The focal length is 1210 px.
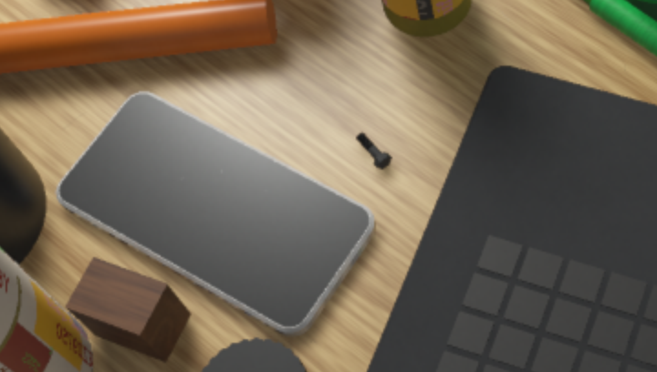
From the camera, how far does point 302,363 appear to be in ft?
1.70

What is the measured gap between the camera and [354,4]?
2.028ft

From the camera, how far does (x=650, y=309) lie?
50.3 cm

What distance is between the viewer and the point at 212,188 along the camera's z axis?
57.4 centimetres

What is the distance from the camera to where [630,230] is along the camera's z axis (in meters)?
0.52

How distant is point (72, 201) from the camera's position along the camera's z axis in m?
0.58
